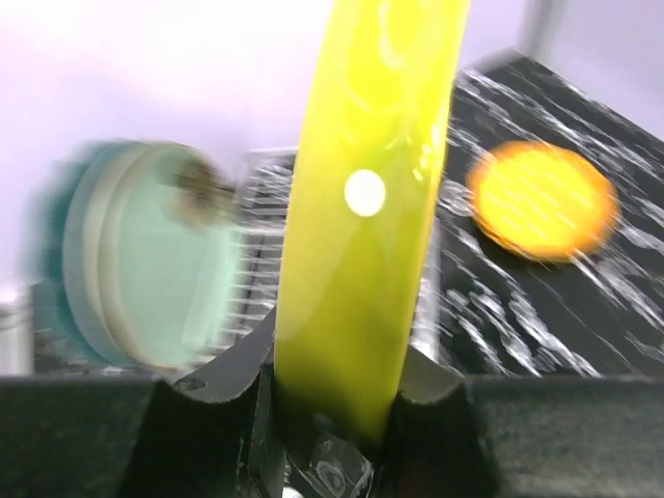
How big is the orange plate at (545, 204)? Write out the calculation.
Real size: about 23.6 cm
Edge pixels: (470, 171), (611, 230)
Size in the image = sqrt((611 - 470)^2 + (230 - 171)^2) = 153 px
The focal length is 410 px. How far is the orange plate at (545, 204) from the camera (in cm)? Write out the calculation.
Distance = focal length * real size / size in the image = 410 * 23.6 / 153 = 63.2 cm
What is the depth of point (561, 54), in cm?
81.4
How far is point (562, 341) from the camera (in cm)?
53.5
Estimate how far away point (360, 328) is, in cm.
7.0
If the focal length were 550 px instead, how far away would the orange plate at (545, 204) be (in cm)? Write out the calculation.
Distance = focal length * real size / size in the image = 550 * 23.6 / 153 = 84.8 cm
